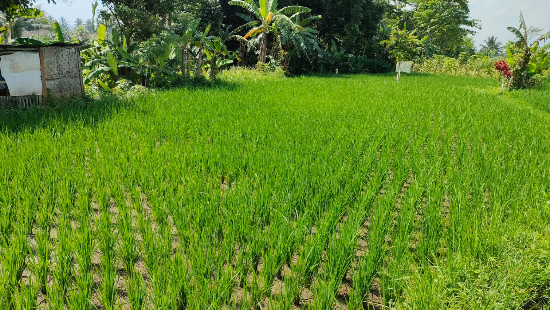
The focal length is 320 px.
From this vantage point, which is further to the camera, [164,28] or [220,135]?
[164,28]

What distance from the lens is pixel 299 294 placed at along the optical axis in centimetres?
129

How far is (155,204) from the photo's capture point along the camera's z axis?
1.85 m

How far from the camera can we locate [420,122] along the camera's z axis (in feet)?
13.9

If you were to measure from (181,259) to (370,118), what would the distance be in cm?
347

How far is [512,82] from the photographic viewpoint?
30.0ft

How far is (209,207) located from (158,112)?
2937mm

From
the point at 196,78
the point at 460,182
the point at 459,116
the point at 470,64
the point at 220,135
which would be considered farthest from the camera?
the point at 470,64

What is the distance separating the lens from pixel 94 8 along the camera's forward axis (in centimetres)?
758

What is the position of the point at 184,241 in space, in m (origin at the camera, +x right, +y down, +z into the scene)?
(-0.43, 0.41, 1.52)

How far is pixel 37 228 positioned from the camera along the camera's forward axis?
175cm

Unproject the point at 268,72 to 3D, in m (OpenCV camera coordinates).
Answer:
(-0.24, -2.94, 11.48)

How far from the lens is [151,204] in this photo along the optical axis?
1.93m

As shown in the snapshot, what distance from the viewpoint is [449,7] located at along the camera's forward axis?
78.1 ft

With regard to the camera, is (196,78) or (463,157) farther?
(196,78)

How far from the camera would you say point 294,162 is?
2.57 m

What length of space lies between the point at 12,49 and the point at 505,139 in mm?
6284

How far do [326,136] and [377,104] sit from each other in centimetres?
241

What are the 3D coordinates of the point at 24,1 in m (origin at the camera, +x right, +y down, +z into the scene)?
(-3.96, -2.43, 5.10)

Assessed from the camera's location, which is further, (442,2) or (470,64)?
(442,2)

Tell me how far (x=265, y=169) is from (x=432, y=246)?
1.26 m

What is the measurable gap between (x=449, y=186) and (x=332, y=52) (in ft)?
48.3

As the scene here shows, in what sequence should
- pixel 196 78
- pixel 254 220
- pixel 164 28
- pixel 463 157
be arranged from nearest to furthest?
pixel 254 220
pixel 463 157
pixel 196 78
pixel 164 28
